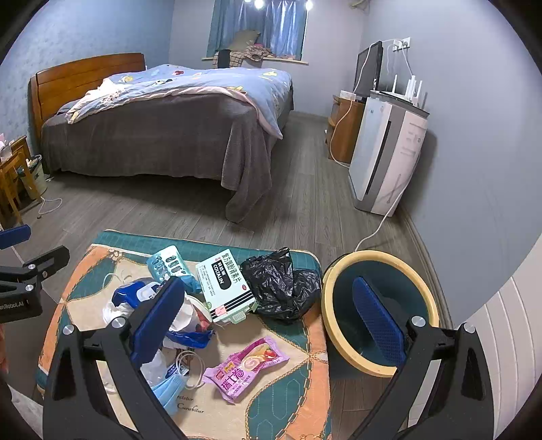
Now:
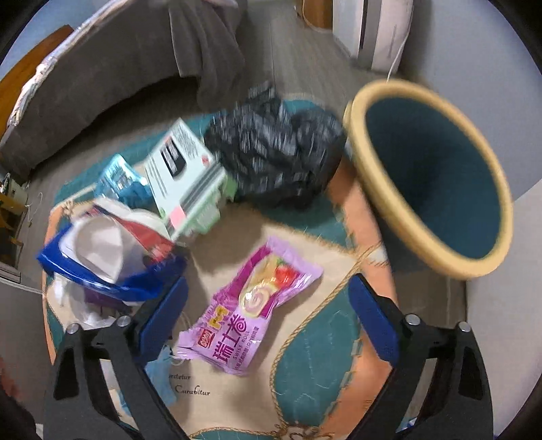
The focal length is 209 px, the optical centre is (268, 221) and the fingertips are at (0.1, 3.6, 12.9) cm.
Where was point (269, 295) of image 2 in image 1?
[259, 362]
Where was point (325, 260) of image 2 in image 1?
[292, 352]
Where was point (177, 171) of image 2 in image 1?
[223, 283]
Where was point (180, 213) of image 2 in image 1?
[223, 309]
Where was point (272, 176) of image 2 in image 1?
[275, 306]
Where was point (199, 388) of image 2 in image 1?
[196, 407]
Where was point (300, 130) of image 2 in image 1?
[296, 282]
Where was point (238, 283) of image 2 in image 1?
[244, 352]
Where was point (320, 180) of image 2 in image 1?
[299, 313]
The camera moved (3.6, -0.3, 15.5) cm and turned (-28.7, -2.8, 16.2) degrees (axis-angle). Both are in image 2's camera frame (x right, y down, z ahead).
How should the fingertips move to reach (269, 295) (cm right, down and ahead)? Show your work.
Match in image 1: (259, 362)
Lens distortion: too large to triangulate
Depth ≈ 14.4 cm
Right of the camera ≈ 0.1 cm
Down from the camera ≈ 5.3 cm
Offset = (right, down, depth) − fingertips = (0.1, 5.3, 14.4) − (0.1, 3.6, 12.9) = (0.0, 1.7, 1.5) cm
Between the fingers? no
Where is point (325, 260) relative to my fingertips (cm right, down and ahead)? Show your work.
Match in image 1: (292, 352)
Lens distortion: too large to triangulate
Depth ≈ 16.1 cm
Right of the camera ≈ 4.6 cm
Down from the camera ≈ 3.1 cm
Offset = (right, down, depth) − fingertips = (4.6, 3.1, 16.1) − (0.1, 3.6, 12.9) = (4.5, -0.5, 3.2) cm
Between the fingers? no
